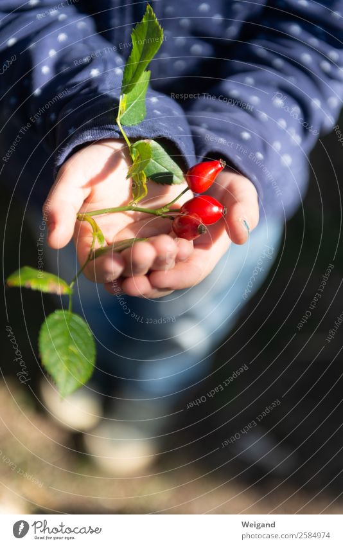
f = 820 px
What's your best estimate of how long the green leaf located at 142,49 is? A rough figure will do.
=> About 7 centimeters, I think.
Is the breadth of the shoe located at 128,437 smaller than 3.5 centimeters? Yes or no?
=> no
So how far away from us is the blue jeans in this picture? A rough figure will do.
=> I'd say 77 centimeters.
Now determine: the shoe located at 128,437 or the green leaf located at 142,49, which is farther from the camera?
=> Probably the shoe.
